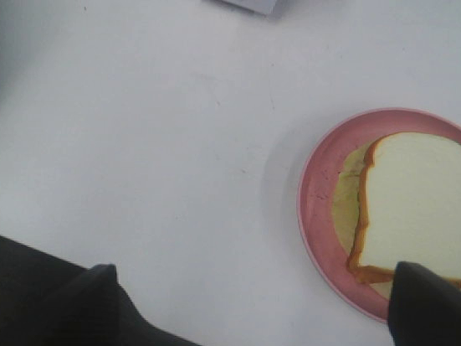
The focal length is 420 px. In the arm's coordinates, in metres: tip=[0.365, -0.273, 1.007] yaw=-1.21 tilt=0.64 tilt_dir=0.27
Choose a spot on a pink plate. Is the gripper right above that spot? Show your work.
Pink plate: at (315, 192)
Spot straight below the gripper: (228, 300)
Error right in the image ≈ 0.085 m
Error up in the image ≈ 0.103 m
Image right, in the arm's axes = (cos(yaw), sin(yaw)) = (cos(-1.21), sin(-1.21)) = (0.353, -0.936)
Image up, in the arm's axes = (-sin(yaw), cos(yaw)) = (0.936, 0.353)
Move = error right × image right + error up × image up = 0.085 × (0.353, -0.936) + 0.103 × (0.936, 0.353) = (0.126, -0.043) m
Target = tip + move = (0.365, -0.273) + (0.126, -0.043) = (0.491, -0.316) m
Distance to move = √(0.126² + (-0.043)²) = 0.133 m
Lined up (within 0.02 m)? 0.133 ≥ 0.02, so no
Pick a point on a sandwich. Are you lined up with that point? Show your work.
Sandwich: at (419, 209)
Spot straight below the gripper: (228, 300)
Error right in the image ≈ 0.164 m
Error up in the image ≈ 0.076 m
Image right, in the arm's axes = (cos(yaw), sin(yaw)) = (cos(-1.21), sin(-1.21)) = (0.353, -0.936)
Image up, in the arm's axes = (-sin(yaw), cos(yaw)) = (0.936, 0.353)
Move = error right × image right + error up × image up = 0.164 × (0.353, -0.936) + 0.076 × (0.936, 0.353) = (0.129, -0.127) m
Target = tip + move = (0.365, -0.273) + (0.129, -0.127) = (0.494, -0.400) m
Distance to move = √(0.129² + (-0.127)²) = 0.181 m
Lined up (within 0.02 m)? 0.181 ≥ 0.02, so no
